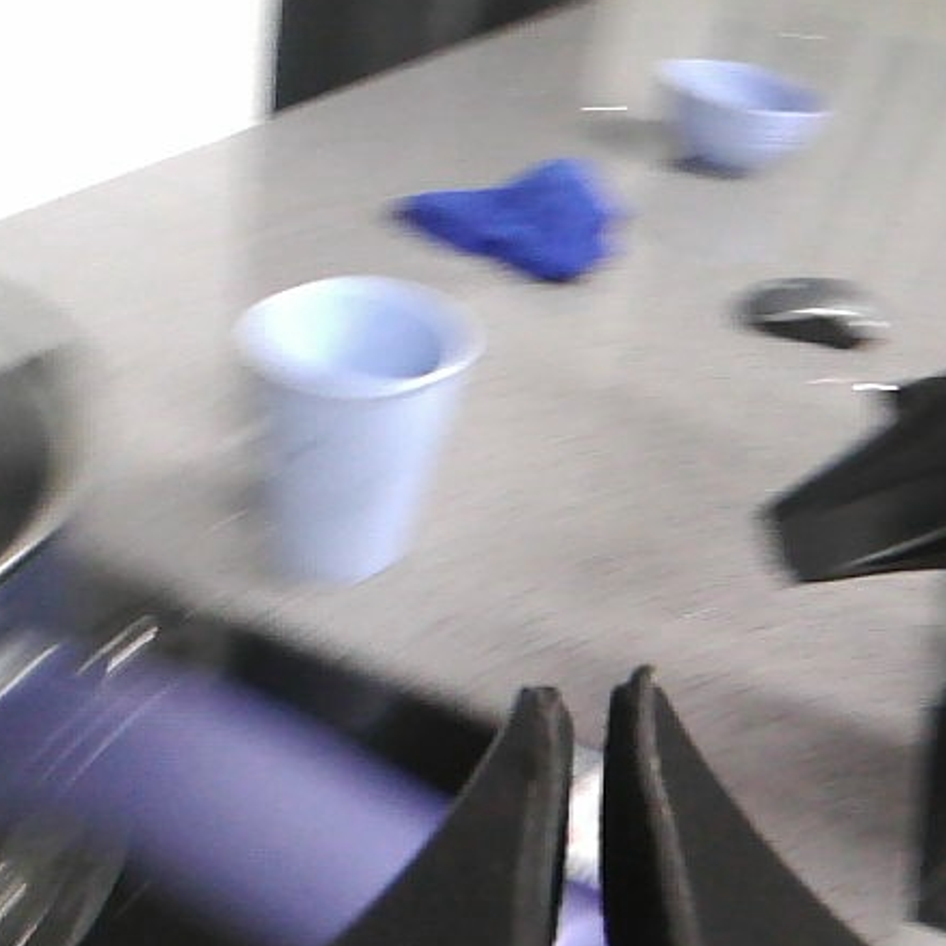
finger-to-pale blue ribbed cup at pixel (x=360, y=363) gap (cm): 35.5
